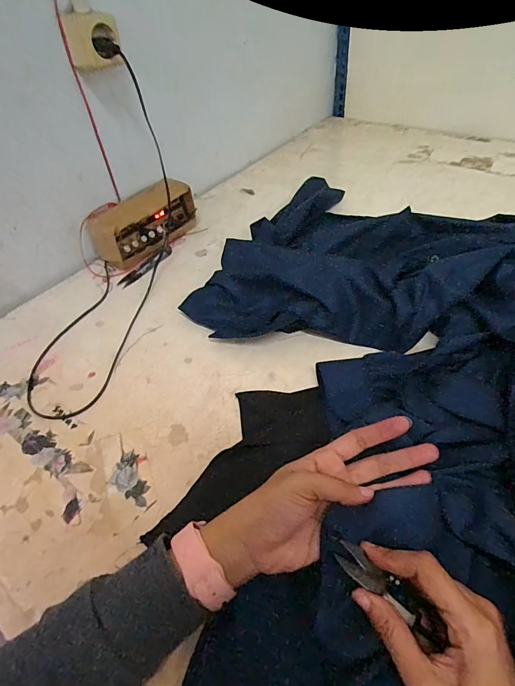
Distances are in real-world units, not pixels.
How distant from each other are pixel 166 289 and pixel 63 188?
0.225 meters

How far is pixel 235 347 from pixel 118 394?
157 mm

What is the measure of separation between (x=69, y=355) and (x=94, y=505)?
0.218m

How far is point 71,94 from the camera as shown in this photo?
0.552 m

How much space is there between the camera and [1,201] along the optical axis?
0.516 m

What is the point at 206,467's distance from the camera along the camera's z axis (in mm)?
392

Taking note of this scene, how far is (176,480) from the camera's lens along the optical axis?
15.21 inches

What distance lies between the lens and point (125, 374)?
0.486m

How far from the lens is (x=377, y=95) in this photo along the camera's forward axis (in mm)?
970

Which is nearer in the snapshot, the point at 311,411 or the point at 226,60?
the point at 311,411

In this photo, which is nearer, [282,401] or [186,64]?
[282,401]

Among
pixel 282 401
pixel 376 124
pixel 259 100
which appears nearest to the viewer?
pixel 282 401

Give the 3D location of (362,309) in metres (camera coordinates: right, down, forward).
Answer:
(0.134, -0.043, 0.476)

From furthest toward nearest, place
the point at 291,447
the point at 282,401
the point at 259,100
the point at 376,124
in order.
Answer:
the point at 376,124, the point at 259,100, the point at 282,401, the point at 291,447

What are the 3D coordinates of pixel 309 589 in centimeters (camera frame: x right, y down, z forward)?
(4.0, 19.2, 29.8)

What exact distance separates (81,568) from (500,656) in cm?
32.1

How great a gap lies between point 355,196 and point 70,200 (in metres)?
0.518

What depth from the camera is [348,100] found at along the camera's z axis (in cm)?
100.7

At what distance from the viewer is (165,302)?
56.6 cm

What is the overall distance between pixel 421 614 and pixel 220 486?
7.53 inches

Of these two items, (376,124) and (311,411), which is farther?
(376,124)

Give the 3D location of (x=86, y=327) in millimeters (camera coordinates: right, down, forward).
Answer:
(-245, -22, 544)

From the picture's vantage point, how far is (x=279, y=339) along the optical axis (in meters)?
0.508
